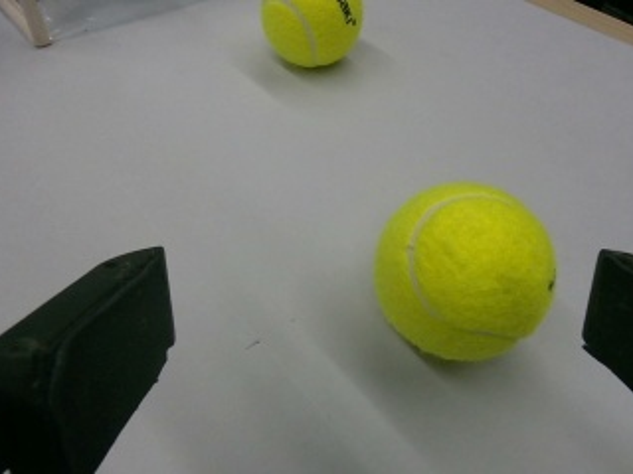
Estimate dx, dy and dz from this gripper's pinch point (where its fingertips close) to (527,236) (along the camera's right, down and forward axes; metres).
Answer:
(0.052, -0.009, 0.021)

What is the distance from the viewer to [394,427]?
15.6 cm

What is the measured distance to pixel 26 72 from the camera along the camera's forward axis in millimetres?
287

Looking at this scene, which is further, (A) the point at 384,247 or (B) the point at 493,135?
(B) the point at 493,135

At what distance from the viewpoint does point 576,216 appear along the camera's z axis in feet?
0.72

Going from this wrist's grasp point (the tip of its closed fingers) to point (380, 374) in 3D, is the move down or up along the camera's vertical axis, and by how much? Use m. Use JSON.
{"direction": "down", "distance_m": 0.046}

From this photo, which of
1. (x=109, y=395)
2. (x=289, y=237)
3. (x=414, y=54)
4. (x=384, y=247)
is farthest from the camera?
(x=414, y=54)

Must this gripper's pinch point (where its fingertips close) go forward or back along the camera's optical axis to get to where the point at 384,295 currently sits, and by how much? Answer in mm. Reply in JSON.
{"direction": "forward", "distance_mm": 41}

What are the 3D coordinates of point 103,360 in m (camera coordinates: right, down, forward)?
(-0.033, 0.019, 0.068)

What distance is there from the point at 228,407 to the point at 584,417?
0.445 feet

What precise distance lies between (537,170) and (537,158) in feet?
0.04

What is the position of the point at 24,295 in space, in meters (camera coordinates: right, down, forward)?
(-0.124, 0.025, 0.189)

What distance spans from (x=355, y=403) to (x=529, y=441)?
0.215 feet

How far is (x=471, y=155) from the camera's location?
0.810 feet

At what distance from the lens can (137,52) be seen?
0.998 feet

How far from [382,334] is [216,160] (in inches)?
5.20

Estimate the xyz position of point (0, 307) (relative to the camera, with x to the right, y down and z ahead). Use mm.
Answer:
(-131, 29, 185)

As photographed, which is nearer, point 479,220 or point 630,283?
point 630,283

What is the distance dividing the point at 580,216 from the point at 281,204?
0.519ft

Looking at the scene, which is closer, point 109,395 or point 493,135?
point 109,395

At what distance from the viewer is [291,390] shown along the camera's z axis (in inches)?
6.49

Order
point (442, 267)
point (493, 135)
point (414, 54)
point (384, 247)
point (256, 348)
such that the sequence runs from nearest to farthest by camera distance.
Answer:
point (442, 267)
point (384, 247)
point (256, 348)
point (493, 135)
point (414, 54)

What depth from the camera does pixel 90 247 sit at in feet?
0.67

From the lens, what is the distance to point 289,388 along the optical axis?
166mm

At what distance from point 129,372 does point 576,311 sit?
0.19 m

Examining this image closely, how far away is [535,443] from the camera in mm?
153

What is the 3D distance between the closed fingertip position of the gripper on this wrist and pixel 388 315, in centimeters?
4.9
